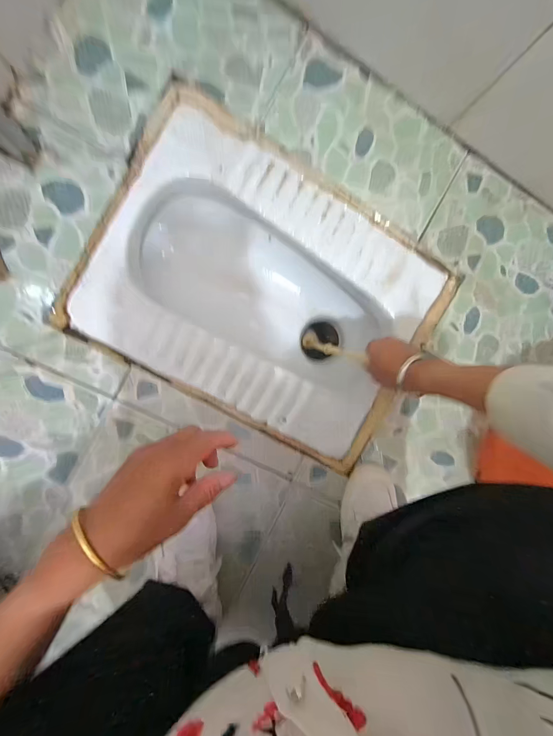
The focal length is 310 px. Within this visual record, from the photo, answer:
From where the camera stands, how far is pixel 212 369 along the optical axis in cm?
48.7

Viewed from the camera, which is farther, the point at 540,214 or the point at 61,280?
the point at 540,214

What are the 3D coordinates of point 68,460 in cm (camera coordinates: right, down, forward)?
(-30.3, 13.5, 45.2)

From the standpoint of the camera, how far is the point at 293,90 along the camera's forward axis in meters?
0.453

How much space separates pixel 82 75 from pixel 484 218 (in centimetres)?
62.4

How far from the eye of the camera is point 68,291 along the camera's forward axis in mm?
437

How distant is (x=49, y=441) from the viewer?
44.9cm

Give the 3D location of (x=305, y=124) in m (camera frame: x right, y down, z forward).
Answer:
(0.042, -0.362, 0.460)

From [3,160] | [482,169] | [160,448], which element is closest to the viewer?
[160,448]

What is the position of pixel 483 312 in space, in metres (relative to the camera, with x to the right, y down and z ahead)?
(0.351, -0.095, 0.526)

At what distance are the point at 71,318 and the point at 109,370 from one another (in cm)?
8.9

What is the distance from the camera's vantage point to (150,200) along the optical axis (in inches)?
17.64

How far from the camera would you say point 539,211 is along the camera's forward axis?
0.527 m

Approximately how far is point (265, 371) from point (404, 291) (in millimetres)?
269

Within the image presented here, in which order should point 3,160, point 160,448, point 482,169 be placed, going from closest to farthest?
point 160,448, point 3,160, point 482,169

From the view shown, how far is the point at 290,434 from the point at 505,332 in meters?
0.411

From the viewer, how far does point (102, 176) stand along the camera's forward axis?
425 millimetres

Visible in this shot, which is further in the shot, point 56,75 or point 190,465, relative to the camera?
point 56,75

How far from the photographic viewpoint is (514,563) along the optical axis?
28.6 cm

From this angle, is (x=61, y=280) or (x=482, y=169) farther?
(x=482, y=169)

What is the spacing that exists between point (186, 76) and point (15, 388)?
494mm

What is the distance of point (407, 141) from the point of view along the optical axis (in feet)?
1.593

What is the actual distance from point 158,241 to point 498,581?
578mm
